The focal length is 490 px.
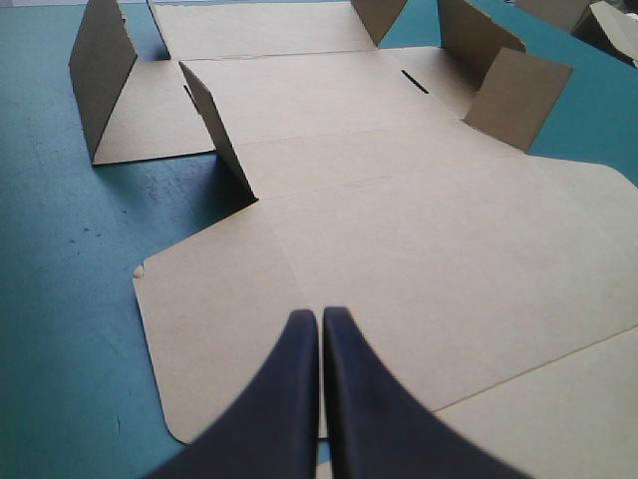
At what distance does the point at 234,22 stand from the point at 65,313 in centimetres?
51.4

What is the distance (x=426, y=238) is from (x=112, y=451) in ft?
0.876

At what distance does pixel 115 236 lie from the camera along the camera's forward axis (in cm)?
35.3

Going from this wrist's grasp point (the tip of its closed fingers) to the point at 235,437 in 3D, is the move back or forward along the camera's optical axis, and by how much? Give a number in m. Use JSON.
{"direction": "back", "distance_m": 0.052}

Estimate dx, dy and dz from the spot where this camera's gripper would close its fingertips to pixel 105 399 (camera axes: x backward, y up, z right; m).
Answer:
(-0.144, -0.066, -0.113)

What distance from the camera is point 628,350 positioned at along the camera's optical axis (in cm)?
34.7

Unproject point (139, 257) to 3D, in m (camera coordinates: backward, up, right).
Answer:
(-0.342, -0.030, -0.121)

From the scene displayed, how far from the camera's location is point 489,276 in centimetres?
38.1

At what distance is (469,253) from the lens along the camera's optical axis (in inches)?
15.66

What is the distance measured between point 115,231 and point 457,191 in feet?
0.978

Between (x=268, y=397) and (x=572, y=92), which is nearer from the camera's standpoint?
(x=268, y=397)

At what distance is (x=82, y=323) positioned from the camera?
0.971 ft

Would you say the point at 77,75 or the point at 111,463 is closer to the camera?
the point at 111,463

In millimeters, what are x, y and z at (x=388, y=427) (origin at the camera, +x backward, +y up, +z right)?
(-69, -30, 10)

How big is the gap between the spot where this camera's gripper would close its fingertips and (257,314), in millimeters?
207

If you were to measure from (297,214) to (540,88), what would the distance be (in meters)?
0.296

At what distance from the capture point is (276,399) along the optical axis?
79 millimetres

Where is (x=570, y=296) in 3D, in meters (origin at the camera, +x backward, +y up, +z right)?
(-0.379, -0.062, 0.195)

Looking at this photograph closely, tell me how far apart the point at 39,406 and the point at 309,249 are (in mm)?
194

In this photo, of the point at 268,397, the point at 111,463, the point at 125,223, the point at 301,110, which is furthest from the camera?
the point at 301,110

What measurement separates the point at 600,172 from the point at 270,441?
1.859ft

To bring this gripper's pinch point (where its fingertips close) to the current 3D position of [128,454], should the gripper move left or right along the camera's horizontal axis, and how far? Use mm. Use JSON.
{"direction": "left", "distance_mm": 94}

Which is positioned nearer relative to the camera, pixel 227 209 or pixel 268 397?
pixel 268 397

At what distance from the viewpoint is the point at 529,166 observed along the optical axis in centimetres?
51.9

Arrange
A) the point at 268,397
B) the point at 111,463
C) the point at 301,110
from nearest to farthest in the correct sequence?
1. the point at 268,397
2. the point at 111,463
3. the point at 301,110

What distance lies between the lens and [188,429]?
0.258 meters

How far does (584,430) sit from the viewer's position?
295mm
